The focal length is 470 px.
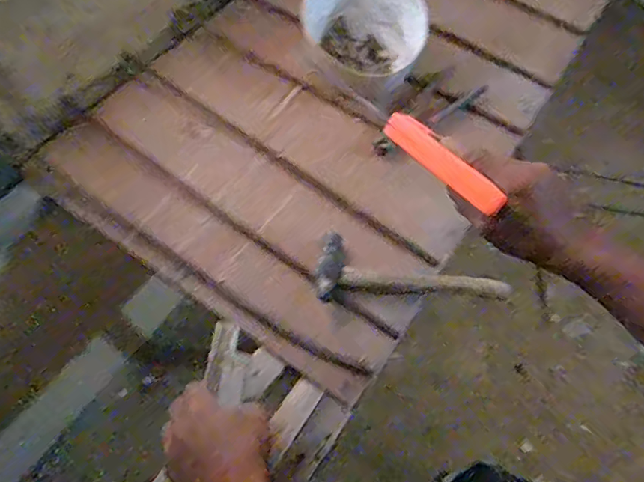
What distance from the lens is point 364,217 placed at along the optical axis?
0.649 metres

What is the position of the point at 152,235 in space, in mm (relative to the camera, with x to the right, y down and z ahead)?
(-223, -7, 622)

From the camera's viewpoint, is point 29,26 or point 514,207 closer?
point 514,207

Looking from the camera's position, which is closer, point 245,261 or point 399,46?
point 245,261

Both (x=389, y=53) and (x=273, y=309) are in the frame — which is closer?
(x=273, y=309)

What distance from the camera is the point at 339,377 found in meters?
0.562

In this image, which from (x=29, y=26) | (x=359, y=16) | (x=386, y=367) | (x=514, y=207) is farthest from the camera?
(x=359, y=16)

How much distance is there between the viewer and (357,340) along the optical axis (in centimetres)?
58.0

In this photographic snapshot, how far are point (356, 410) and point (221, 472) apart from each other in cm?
16.2

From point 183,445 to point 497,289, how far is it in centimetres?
41.0

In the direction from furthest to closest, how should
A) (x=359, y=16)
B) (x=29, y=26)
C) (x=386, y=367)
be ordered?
1. (x=359, y=16)
2. (x=29, y=26)
3. (x=386, y=367)

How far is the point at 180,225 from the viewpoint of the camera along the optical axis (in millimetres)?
628

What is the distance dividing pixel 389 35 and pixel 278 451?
0.667m

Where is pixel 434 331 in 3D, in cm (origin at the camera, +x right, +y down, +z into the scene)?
(13.9, 11.1, 58.3)

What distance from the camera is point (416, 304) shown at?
59.5 cm

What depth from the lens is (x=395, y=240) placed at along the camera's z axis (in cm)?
63.7

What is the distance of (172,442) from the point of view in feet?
1.532

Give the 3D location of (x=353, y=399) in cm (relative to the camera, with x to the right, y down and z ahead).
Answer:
(3.6, 18.4, 55.1)

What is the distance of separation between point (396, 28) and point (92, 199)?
0.554 metres

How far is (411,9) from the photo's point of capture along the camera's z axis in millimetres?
776

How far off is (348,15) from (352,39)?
0.038 m

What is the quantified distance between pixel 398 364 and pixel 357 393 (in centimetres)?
5.9

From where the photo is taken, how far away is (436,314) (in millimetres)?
592
